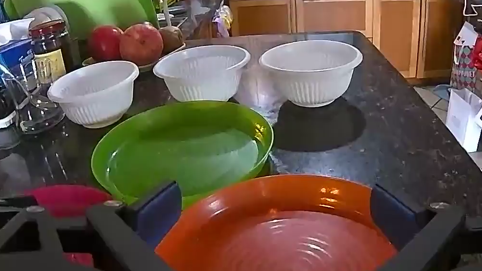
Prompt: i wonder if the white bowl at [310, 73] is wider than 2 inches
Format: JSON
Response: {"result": true}

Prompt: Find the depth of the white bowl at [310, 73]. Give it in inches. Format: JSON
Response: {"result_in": 15.2}

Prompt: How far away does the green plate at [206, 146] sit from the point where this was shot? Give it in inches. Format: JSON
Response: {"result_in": 14.1}

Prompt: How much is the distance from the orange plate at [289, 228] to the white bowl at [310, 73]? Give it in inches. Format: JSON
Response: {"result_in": 7.4}

